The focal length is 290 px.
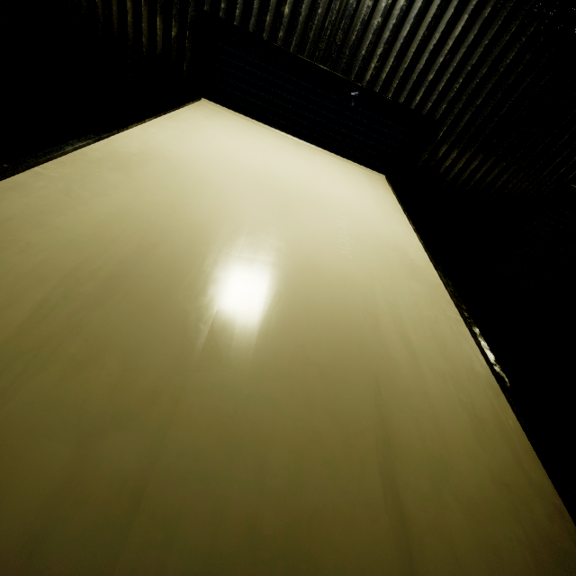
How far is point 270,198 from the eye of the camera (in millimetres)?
2197

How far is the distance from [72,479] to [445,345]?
1.66 metres

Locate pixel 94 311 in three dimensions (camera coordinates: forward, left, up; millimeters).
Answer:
(1007, 675, -83)

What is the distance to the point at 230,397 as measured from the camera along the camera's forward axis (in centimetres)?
95

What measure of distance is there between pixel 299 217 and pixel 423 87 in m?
2.69

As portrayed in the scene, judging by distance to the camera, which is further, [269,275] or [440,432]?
[269,275]

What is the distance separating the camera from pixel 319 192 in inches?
105

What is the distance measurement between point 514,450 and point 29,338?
1850 millimetres

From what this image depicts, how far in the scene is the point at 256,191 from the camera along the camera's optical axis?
7.22 ft

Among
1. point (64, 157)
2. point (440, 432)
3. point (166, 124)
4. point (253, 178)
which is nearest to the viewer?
point (440, 432)

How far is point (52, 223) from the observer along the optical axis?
124 centimetres

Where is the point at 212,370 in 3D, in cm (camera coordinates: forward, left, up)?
(100, 26, -29)

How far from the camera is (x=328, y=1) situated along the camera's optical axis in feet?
9.78

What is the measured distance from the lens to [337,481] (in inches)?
34.6

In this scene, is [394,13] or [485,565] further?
[394,13]

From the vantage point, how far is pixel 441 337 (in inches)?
64.5

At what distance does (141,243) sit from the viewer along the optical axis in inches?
52.8

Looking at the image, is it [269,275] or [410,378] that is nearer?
[410,378]

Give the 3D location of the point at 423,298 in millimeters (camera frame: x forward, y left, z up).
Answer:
(1899, -893, -68)

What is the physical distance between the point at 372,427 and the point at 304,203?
1.78 meters

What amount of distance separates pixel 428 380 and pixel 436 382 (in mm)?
40

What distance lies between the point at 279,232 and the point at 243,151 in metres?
1.35

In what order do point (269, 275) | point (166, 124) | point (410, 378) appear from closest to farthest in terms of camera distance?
point (410, 378)
point (269, 275)
point (166, 124)
